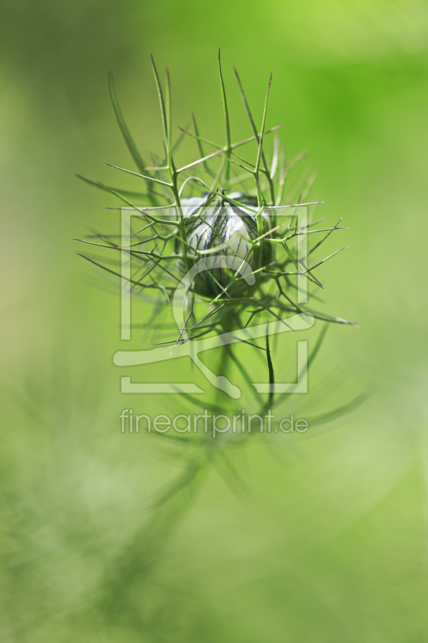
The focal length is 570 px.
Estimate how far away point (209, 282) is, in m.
0.084
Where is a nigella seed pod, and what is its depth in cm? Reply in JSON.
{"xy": [222, 239], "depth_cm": 8.1}
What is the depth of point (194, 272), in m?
0.084
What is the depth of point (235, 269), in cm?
8.2
